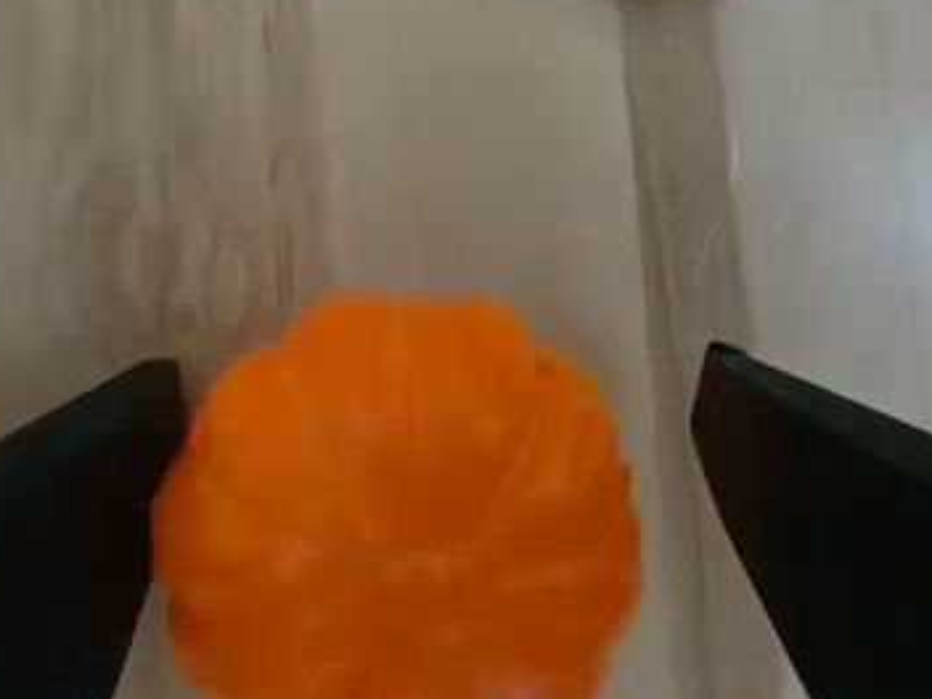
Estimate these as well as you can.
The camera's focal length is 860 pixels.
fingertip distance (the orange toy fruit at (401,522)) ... 0.03m.
